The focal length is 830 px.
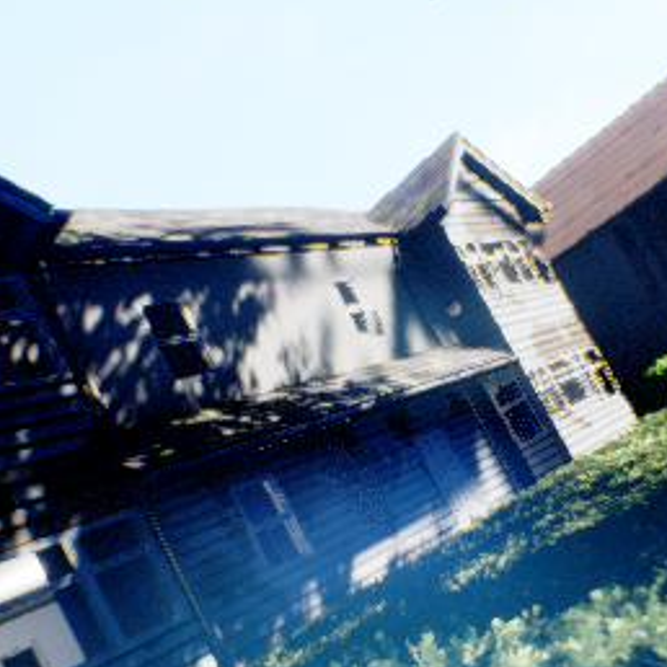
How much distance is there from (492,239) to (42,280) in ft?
39.5

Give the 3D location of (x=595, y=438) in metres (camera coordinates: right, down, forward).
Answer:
(6.47, 2.63, 19.62)

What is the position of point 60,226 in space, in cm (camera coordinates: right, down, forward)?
(-366, -137, 1195)

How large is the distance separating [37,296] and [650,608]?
1127 cm

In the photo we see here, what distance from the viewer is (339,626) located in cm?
1035

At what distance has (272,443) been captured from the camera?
1258 centimetres

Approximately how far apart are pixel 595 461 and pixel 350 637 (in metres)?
8.92

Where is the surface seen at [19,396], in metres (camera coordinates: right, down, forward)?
(-3.85, 0.86, 10.65)

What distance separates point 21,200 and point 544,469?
1265 centimetres

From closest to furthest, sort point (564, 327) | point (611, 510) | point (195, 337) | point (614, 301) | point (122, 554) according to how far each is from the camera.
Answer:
point (611, 510), point (122, 554), point (195, 337), point (564, 327), point (614, 301)

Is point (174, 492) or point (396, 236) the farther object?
point (396, 236)

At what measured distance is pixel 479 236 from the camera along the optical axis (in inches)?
828

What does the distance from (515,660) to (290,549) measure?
9953 mm

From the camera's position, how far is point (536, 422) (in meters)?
19.2

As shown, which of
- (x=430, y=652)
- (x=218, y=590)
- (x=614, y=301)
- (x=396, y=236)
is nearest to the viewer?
(x=430, y=652)

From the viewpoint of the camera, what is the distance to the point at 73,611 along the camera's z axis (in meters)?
9.99

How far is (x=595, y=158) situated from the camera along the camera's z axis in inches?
1345

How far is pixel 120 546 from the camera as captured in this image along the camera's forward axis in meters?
10.6

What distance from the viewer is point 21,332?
11.7 meters

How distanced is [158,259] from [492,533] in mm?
7418

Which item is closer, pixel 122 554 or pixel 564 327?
pixel 122 554

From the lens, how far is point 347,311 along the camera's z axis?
17921 mm

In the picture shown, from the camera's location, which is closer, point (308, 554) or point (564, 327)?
point (308, 554)
